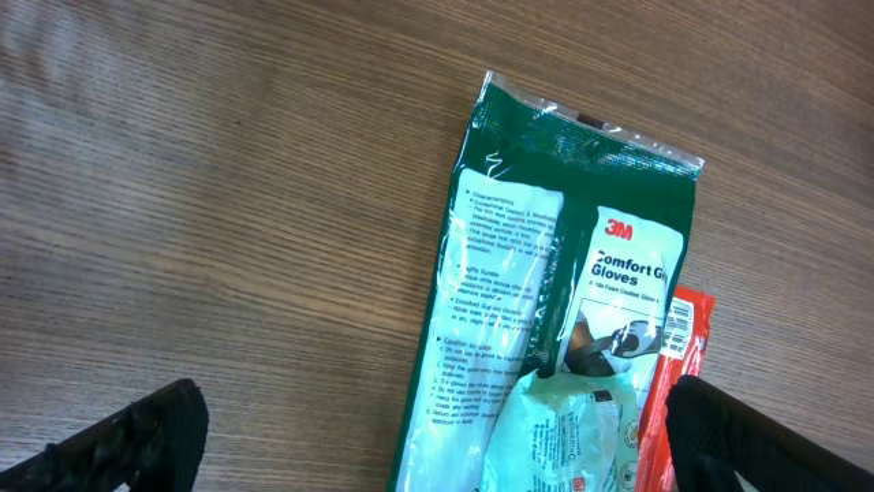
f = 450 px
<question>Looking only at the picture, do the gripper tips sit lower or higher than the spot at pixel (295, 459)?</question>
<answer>Higher</answer>
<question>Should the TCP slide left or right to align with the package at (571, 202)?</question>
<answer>Right</answer>
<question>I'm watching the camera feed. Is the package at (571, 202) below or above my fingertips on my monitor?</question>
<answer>Above</answer>
